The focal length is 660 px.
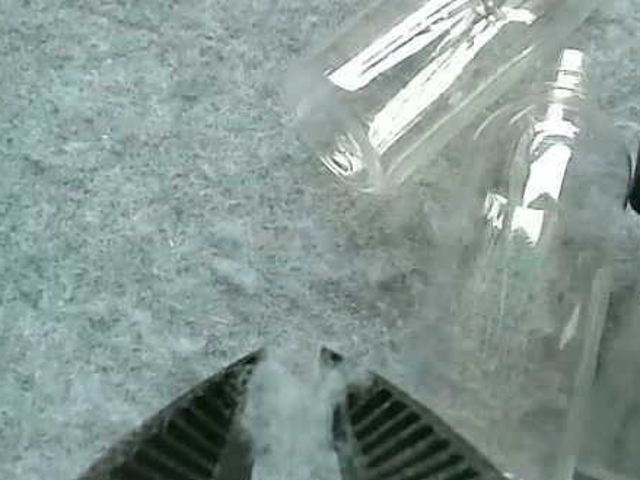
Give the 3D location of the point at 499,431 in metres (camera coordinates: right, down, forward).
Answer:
(0.047, 0.050, 0.171)

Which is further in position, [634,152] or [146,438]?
[634,152]

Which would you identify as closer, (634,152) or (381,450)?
(381,450)

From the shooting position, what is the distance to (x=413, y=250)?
188mm

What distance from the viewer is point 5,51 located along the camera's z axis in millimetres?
212

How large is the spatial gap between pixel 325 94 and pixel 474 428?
108 millimetres

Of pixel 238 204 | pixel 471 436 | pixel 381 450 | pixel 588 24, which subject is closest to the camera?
pixel 381 450

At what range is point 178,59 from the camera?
21.0 cm

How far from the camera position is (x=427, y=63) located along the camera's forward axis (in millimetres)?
209

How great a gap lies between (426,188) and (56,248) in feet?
0.356

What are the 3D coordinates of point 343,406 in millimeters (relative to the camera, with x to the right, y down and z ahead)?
(4, 30, 117)

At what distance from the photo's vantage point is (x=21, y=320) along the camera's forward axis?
7.11 inches

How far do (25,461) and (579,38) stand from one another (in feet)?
0.668

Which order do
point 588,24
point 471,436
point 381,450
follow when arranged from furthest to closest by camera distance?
point 588,24
point 471,436
point 381,450

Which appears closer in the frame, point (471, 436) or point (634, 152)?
point (471, 436)

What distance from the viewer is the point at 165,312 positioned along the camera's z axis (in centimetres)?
18.1

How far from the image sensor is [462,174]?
19.6 cm

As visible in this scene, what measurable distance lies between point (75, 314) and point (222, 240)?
0.046 m

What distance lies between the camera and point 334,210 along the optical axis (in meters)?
0.192

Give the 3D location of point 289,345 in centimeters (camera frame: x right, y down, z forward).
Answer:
(-0.8, 2.9, 17.8)

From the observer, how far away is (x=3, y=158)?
0.198m

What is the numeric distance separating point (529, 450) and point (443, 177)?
0.261ft

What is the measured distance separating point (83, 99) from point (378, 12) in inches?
3.83
